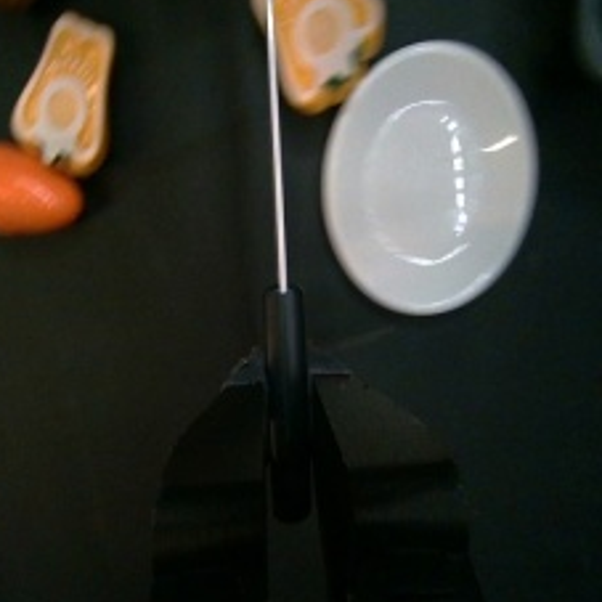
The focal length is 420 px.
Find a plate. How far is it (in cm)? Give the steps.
Position in the image: (444, 179)
Edge pixels: (322, 177), (537, 177)
Size in the image = 537 − 322 = 215 px
Actual size ≈ 10.6 cm
Distance = focal length × actual size ÷ size in the image = 420 × 10.6 ÷ 215 = 20.7 cm
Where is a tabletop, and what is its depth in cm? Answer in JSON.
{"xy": [112, 380], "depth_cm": 25.6}
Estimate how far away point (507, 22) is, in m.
0.212
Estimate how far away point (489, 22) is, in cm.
21.3
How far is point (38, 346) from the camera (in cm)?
26.0
